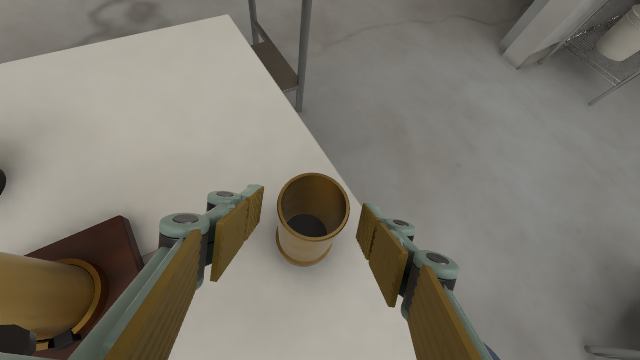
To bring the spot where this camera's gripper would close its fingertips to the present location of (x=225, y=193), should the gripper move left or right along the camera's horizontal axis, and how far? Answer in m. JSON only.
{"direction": "left", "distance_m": 0.056}

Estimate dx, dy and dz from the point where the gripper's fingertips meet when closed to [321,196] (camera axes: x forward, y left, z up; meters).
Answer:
(0.045, -0.009, 0.016)

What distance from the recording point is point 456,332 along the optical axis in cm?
7.7

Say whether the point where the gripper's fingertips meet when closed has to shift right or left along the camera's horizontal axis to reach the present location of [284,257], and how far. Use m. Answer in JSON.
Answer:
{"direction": "left", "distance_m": 0.031}

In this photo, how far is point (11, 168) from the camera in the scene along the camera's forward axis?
287 millimetres

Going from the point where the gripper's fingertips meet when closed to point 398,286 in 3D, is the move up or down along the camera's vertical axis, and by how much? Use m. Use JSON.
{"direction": "down", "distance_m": 0.024}

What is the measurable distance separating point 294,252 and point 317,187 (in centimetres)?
6.5

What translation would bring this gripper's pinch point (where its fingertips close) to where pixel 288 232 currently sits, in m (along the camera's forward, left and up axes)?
(-0.009, 0.016, -0.007)

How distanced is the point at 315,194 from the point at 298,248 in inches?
2.13

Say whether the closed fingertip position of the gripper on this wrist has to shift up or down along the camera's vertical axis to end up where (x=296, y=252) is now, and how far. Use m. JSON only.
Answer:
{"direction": "down", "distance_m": 0.034}

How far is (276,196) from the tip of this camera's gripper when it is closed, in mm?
125

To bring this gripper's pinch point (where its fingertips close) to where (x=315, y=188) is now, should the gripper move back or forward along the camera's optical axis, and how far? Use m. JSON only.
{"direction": "forward", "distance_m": 0.034}

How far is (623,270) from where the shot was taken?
1.280 meters

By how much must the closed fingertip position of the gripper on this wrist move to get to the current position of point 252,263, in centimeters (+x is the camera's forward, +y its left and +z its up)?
(7.9, 6.6, -5.8)

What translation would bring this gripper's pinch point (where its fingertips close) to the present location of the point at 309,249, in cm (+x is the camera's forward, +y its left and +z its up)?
(1.4, 0.2, -2.6)

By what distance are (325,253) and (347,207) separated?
0.318 feet

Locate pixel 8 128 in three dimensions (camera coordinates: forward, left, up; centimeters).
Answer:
(30.8, 37.6, 6.2)

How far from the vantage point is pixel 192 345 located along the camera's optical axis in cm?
23.8

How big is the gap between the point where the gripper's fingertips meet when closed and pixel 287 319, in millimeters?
127

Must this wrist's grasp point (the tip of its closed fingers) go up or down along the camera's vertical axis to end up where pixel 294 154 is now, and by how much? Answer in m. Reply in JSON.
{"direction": "up", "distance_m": 0.066}
